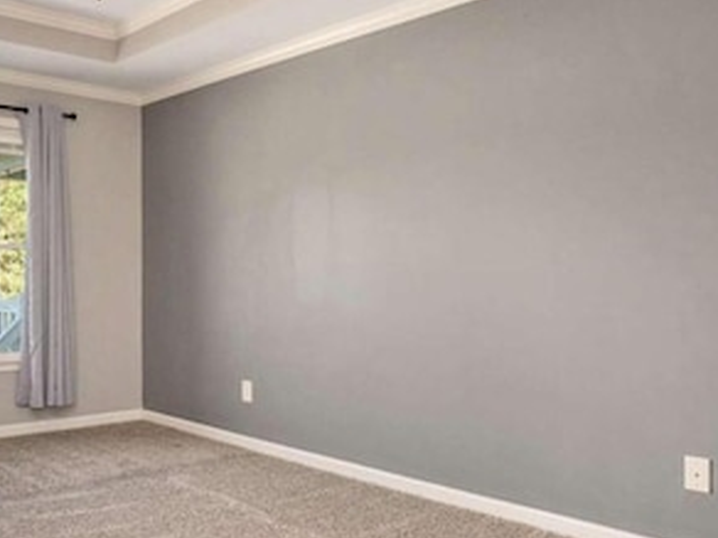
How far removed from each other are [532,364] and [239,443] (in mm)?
1943

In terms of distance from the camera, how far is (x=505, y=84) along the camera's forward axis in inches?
140

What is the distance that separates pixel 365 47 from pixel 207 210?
1.48 meters

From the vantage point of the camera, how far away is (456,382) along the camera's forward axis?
146 inches

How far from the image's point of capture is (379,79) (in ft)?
13.2

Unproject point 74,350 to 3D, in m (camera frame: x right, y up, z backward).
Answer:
(-1.89, -0.54, -4.89)

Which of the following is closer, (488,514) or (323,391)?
(488,514)

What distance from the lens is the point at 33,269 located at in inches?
182

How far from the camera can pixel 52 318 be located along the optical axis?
15.3ft

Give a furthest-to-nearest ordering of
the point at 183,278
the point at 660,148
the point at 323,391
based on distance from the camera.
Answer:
the point at 183,278
the point at 323,391
the point at 660,148

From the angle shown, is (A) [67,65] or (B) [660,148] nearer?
(B) [660,148]

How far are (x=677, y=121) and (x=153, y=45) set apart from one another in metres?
2.67

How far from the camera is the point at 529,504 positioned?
3451mm

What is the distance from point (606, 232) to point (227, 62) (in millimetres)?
2485

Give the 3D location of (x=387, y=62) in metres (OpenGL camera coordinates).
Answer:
(0.11, 1.02, -3.99)

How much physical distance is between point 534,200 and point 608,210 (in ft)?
1.04

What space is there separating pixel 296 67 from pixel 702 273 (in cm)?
235

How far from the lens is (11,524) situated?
2957mm

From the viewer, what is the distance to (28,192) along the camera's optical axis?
4644mm

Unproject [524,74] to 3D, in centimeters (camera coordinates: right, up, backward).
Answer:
(66, 81, -350)

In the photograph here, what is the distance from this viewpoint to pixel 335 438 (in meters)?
4.17

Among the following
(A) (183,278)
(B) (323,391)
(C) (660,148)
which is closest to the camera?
(C) (660,148)

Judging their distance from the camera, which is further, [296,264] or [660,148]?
[296,264]
